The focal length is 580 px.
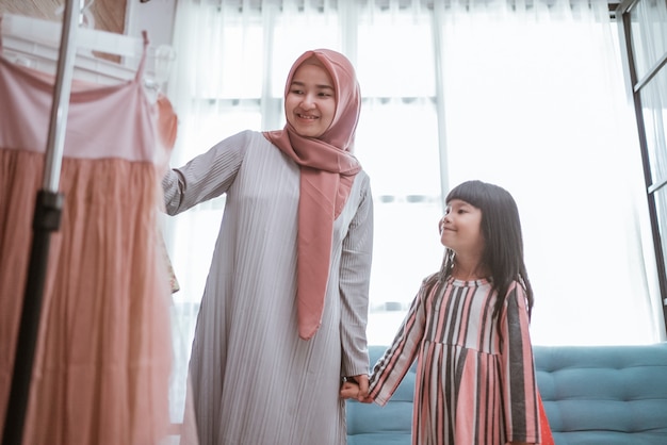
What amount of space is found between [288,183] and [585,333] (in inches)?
84.6

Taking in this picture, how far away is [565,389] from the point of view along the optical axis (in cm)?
220

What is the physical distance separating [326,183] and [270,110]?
1953 mm

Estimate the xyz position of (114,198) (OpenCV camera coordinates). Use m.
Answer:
(-0.31, -0.03, 0.82)

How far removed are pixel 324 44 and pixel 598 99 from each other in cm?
152

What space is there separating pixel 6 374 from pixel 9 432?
0.18 meters

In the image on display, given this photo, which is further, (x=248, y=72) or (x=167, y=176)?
(x=248, y=72)

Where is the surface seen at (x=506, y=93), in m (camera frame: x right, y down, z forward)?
(0.94, -0.71, 3.19)

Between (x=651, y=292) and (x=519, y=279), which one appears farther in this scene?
(x=651, y=292)

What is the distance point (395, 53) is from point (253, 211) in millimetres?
2262

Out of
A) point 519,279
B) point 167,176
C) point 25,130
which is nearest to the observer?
point 25,130

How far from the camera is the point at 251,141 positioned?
1.34 metres

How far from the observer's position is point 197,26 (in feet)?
10.7

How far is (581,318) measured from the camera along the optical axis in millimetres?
2881

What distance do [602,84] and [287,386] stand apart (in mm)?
2756

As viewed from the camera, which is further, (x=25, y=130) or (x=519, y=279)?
(x=519, y=279)

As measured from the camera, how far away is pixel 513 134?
3.12 m

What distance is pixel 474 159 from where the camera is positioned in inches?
121

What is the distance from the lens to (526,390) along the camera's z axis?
4.26 ft

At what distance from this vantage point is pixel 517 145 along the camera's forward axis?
3102 mm

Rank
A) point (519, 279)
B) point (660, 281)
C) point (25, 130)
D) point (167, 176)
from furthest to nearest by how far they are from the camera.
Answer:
1. point (660, 281)
2. point (519, 279)
3. point (167, 176)
4. point (25, 130)

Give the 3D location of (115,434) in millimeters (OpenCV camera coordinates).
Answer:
(-270, 263, 725)

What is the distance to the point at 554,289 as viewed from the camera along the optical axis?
9.61 ft
